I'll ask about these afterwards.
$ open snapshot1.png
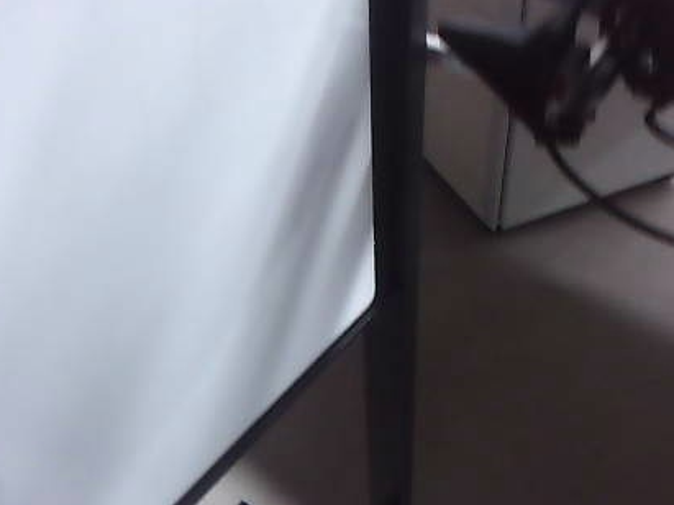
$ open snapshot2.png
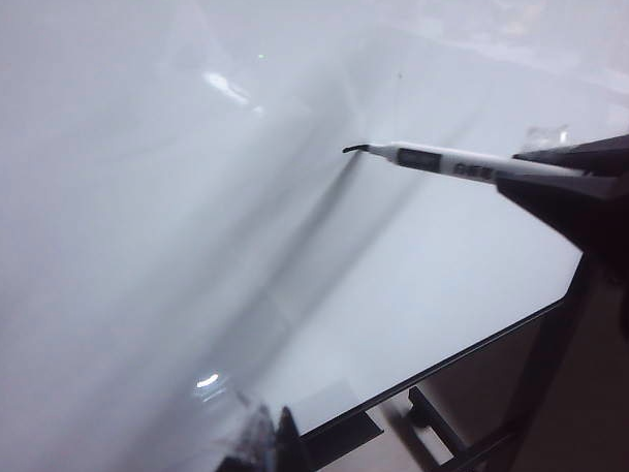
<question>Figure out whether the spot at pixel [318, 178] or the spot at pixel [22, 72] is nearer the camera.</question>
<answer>The spot at pixel [22, 72]</answer>
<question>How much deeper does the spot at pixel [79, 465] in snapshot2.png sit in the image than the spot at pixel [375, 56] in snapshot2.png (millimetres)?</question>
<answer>64 millimetres</answer>
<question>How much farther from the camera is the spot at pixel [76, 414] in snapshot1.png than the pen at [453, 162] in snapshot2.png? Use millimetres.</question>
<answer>76 millimetres</answer>
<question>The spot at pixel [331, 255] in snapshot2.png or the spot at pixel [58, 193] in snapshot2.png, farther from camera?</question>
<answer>The spot at pixel [331, 255] in snapshot2.png</answer>
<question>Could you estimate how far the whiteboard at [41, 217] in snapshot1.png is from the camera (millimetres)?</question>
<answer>282 millimetres</answer>
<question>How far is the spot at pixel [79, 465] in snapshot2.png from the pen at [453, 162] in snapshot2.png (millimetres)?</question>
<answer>331 millimetres</answer>
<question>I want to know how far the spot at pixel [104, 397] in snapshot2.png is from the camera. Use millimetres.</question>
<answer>316 millimetres</answer>
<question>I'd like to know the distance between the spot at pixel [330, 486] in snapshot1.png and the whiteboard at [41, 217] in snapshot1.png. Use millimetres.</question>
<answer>998 millimetres</answer>
